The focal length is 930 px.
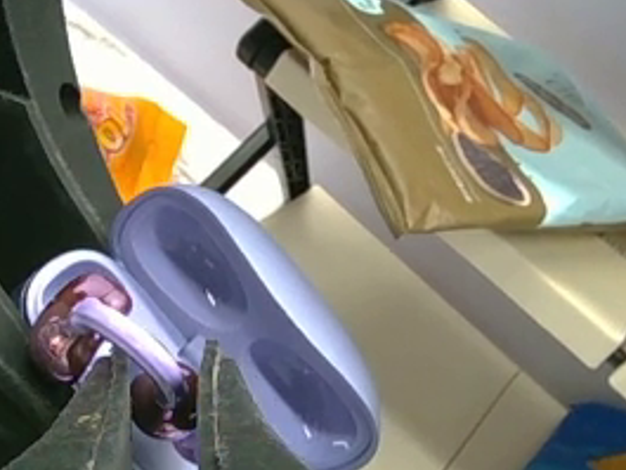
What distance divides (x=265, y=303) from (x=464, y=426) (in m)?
0.563

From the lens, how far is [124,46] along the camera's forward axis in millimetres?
865

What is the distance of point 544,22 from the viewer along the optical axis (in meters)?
0.716

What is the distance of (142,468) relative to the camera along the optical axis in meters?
0.146

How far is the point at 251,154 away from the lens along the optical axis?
65.6cm

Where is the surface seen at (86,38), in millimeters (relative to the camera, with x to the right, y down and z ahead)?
(-210, -181, 844)

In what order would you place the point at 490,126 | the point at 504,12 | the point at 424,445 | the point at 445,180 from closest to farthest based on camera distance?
the point at 445,180, the point at 490,126, the point at 424,445, the point at 504,12

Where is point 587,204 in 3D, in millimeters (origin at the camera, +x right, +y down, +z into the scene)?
(131, -15, 465)

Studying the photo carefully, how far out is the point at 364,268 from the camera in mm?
767

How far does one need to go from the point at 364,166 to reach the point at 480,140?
0.091 metres

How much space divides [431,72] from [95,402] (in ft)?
1.273

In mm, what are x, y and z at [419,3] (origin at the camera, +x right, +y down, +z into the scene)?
(74, -164, 674)

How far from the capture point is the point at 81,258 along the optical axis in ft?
0.511

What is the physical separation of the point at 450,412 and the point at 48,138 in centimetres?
56.9

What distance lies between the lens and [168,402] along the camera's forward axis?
0.143 metres

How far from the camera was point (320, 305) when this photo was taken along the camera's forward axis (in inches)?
6.54

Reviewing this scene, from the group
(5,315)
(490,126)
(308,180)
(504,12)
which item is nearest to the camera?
(5,315)

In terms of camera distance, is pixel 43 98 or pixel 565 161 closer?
pixel 43 98

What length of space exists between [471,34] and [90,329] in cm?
45.5

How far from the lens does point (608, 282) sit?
50.5 cm

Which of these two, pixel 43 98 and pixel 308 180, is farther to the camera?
pixel 308 180

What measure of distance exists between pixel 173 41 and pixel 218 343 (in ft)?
2.400

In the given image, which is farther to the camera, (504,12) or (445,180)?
(504,12)
